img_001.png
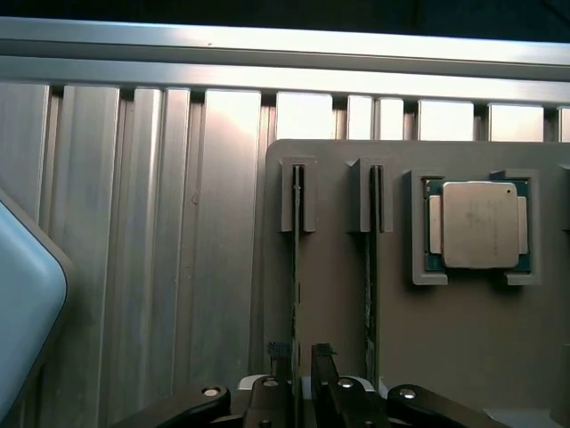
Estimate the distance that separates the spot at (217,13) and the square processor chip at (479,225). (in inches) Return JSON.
{"answer_in": 49.5}
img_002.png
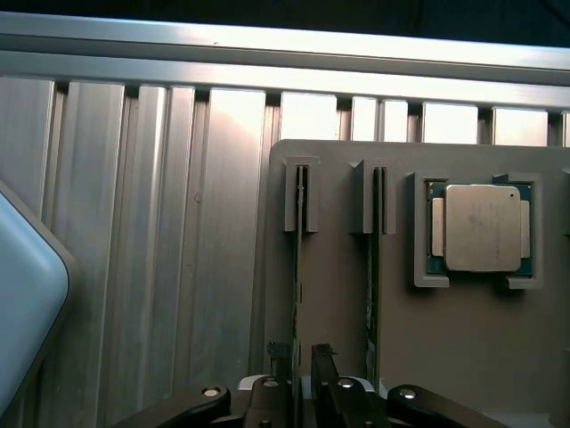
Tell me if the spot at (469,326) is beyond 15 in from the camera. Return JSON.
{"answer": false}
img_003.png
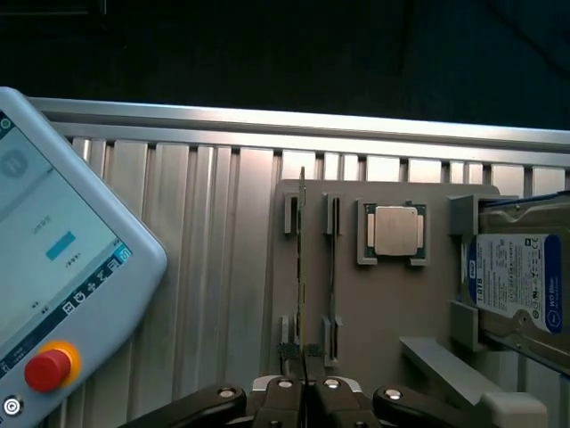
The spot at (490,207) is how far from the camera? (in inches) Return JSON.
{"answer_in": 10.7}
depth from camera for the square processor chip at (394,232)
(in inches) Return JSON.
{"answer_in": 12.0}
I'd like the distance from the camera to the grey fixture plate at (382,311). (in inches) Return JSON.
{"answer_in": 12.5}
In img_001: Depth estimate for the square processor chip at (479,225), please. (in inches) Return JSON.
{"answer_in": 6.7}
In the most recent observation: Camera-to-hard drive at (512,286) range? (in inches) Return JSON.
{"answer_in": 9.5}
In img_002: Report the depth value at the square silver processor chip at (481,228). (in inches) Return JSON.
{"answer_in": 6.7}
